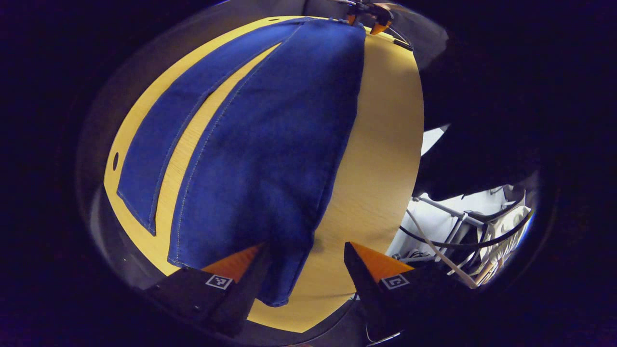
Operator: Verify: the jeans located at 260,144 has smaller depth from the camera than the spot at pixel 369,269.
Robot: Nope
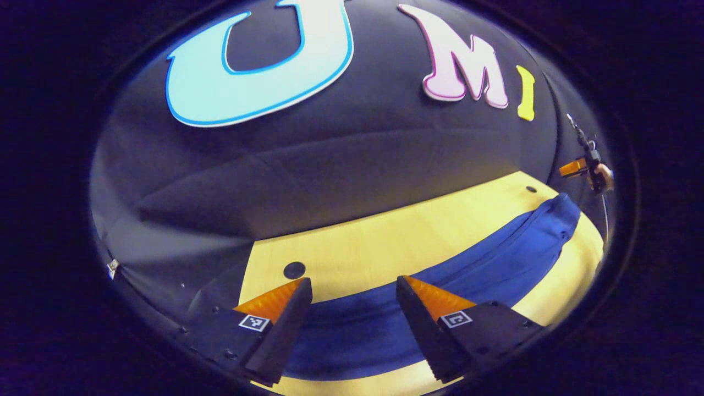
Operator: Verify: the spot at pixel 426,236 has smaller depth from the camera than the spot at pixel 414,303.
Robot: Nope
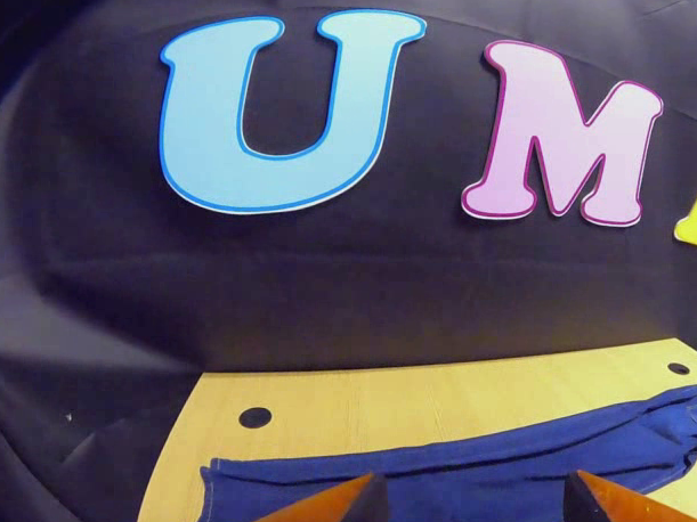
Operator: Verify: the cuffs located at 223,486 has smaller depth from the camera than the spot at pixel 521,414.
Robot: Yep
